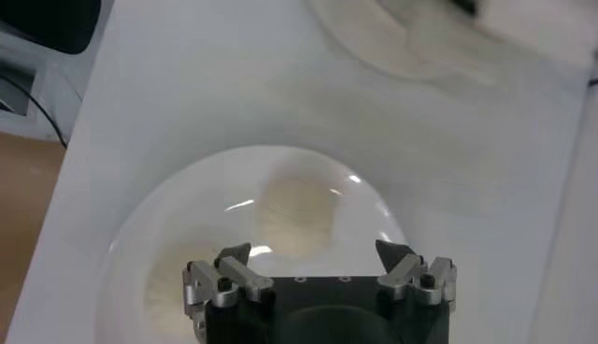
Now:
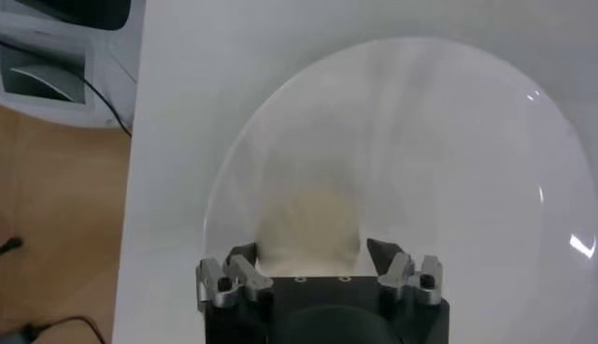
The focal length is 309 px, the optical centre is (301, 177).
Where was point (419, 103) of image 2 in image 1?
[290, 189]
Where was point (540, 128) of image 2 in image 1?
[377, 218]
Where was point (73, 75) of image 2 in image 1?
[17, 89]
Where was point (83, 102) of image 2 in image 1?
[25, 114]
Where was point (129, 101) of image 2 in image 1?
[74, 121]
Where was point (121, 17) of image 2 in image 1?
[81, 45]
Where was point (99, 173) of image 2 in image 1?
[29, 183]
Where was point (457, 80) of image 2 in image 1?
[319, 177]
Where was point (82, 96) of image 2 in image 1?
[24, 109]
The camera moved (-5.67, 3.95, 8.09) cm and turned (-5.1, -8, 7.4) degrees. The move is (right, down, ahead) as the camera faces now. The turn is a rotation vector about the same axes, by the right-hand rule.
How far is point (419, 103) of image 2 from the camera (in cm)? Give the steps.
Same point in image 1: (290, 189)
Lens distortion: small
Without the rotation = (290, 189) rotated by (5.1, 8, -7.4) degrees = (333, 160)
Shift in x = 333 - 419 = -86 px
Pixels from centre = 333 - 301 = 32 px
Depth = (focal length * move right - pixels from centre * move ahead) / shift = (309 * (-5.67) - 32 * 8.09) / (-86) = (-1752.03 - 258.88) / (-86) = -2010.91 / (-86) = 23.4 cm
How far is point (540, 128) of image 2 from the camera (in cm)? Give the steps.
Same point in image 1: (377, 218)
Lens distortion: small
Without the rotation = (377, 218) rotated by (5.1, 8, -7.4) degrees = (427, 178)
Shift in x = 427 - 540 = -113 px
Pixels from centre = 427 - 301 = 126 px
Depth = (focal length * move right - pixels from centre * move ahead) / shift = (309 * (-5.67) - 126 * 8.09) / (-113) = (-1752.03 - 1019.34) / (-113) = -2771.37 / (-113) = 24.5 cm
